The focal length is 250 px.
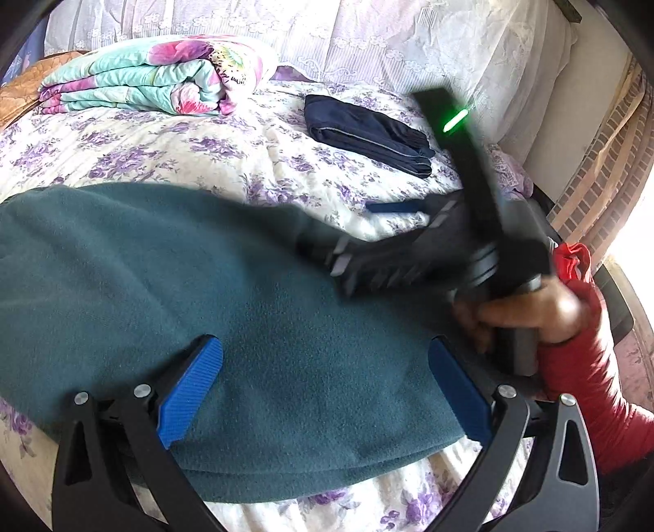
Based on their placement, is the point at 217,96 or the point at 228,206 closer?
the point at 228,206

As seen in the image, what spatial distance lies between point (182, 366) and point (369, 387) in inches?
3.56

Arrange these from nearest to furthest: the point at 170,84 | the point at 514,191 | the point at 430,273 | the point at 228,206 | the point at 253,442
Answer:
the point at 253,442, the point at 430,273, the point at 228,206, the point at 170,84, the point at 514,191

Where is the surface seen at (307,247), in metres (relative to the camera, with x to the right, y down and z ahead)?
(-0.010, -0.013, 0.150)

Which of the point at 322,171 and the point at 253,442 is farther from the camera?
the point at 322,171

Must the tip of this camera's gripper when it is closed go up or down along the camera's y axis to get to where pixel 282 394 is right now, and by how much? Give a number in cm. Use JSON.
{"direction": "down", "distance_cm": 2.0}

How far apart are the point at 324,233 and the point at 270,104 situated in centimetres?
42.8

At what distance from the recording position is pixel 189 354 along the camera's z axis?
3.43 inches

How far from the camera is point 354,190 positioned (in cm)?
27.8

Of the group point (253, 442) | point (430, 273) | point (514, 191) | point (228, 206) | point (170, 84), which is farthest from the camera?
point (514, 191)

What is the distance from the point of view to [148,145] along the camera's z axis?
6.97 inches

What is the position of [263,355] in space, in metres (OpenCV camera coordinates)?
(-0.028, 0.039, 0.106)

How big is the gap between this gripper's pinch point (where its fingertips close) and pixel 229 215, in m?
0.085

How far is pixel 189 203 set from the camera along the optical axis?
0.396 ft

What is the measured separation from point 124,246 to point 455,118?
0.528ft

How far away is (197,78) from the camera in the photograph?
0.757ft

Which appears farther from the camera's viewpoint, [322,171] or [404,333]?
[322,171]

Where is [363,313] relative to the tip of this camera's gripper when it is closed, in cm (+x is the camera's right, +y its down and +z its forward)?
(2.3, -0.8, 1.4)

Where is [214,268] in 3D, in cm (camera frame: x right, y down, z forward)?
(-5.3, 0.0, 11.3)

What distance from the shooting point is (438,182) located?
0.483 meters

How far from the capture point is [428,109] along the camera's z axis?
0.288 ft

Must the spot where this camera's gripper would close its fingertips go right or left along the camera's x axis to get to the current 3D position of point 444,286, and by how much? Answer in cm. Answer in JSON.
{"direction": "right", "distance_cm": 5.8}

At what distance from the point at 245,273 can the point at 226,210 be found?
0.137 ft

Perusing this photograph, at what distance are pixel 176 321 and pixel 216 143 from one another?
0.639ft

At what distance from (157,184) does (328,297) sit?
0.399ft

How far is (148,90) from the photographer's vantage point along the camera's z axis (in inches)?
8.53

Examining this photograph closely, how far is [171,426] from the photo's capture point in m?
0.060
